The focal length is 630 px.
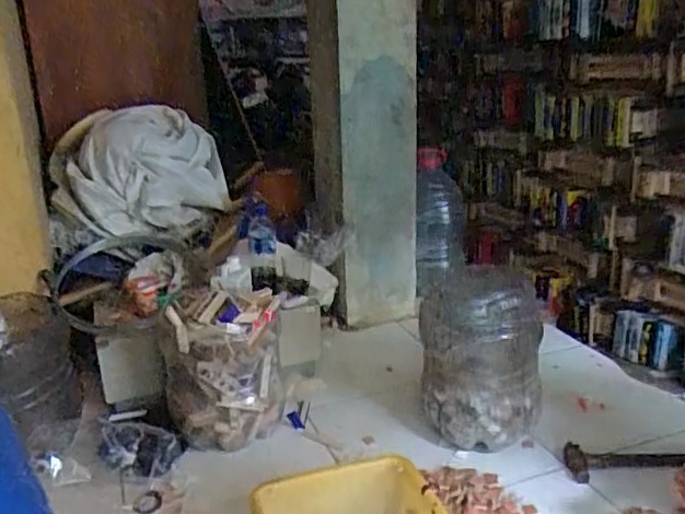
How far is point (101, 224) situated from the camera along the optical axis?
1536mm

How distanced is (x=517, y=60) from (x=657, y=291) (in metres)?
0.879

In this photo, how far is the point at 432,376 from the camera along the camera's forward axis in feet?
4.024

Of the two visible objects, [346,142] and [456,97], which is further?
[456,97]

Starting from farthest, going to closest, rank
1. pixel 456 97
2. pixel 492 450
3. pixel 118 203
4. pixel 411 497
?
pixel 456 97, pixel 118 203, pixel 492 450, pixel 411 497

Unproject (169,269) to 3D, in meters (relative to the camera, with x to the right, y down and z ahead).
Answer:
(-0.403, 0.029, 1.473)

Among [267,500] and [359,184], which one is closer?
[267,500]

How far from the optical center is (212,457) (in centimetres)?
126.4

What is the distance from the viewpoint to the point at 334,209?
1.714m

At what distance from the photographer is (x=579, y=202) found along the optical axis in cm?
203.7

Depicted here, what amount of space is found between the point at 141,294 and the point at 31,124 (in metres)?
0.804

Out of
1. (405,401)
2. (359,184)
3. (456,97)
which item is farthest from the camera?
(456,97)

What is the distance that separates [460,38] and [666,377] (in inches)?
52.52

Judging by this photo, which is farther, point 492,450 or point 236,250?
point 236,250

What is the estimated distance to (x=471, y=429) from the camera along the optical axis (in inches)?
46.77

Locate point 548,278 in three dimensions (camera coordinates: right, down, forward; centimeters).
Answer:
(69.1, 7.1, 212.6)

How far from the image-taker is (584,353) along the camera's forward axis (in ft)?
5.118

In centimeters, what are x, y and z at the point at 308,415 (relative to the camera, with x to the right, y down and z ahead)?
(-7.6, 34.9, 140.1)

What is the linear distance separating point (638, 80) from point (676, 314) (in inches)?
26.07

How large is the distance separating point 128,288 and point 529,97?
1.497 meters

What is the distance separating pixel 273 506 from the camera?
1.018 meters

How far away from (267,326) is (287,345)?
0.944ft

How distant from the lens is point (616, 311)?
187.0 centimetres
